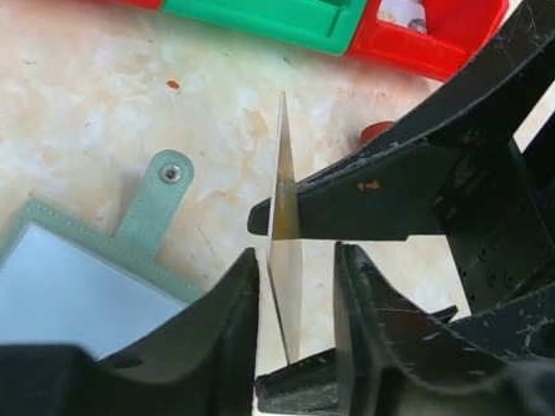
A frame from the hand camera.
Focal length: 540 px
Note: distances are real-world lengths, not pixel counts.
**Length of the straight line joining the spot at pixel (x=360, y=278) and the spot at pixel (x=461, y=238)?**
approximately 3.7 inches

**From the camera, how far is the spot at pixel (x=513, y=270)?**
approximately 6.6 inches

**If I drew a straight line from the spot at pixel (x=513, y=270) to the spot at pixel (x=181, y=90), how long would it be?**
approximately 8.3 inches

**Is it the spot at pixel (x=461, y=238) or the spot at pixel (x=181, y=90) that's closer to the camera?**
the spot at pixel (x=461, y=238)

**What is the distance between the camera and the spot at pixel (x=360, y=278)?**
approximately 4.6 inches

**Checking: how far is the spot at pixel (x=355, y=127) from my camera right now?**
approximately 14.7 inches

